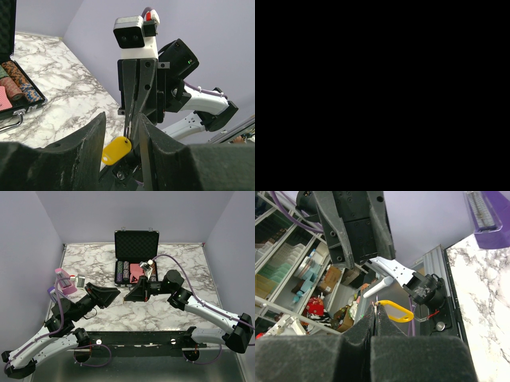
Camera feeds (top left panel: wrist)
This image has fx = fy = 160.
[request] Compute the depth of the point at (227, 117) in camera coordinates. In centimetres, please. A rough figure will do. Reply in plain English.
[reply] It's roughly 47cm from the lens.
[request] what is distance of the point at (116, 133) to the camera
In centimetres, please. A rough figure will do. Reply in plain English.
[reply] Approximately 72cm.
[request] Let me know the depth of the point at (20, 94). In centimetres, please. A rough figure will do. Reply in plain English.
[reply] It's 48cm away.
[request] Please report the distance between the lens and the point at (224, 78). In centimetres, please. A rough figure will do. Reply in plain English.
[reply] Approximately 69cm.
[request] What depth would a depth sensor at the camera report for the point at (69, 84), in centimetres? A rough figure will do. Reply in plain English.
[reply] Roughly 72cm.
